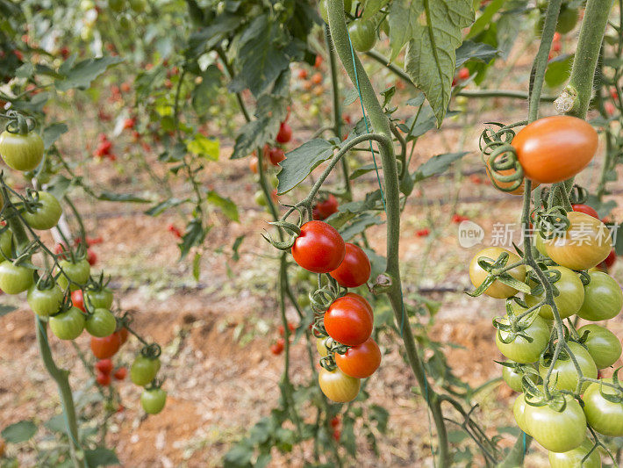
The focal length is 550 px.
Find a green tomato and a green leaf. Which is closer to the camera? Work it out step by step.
Green tomato: pixel (557, 425), depth ≈ 28.4 cm
Green leaf: pixel (82, 72), depth ≈ 55.0 cm
Compare the depths: 28.4 < 55.0
Closer to the camera: green tomato
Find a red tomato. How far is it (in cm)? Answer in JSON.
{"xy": [318, 248], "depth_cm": 31.3}
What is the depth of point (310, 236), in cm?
31.5
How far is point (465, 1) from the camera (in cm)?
29.4
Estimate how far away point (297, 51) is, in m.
0.566
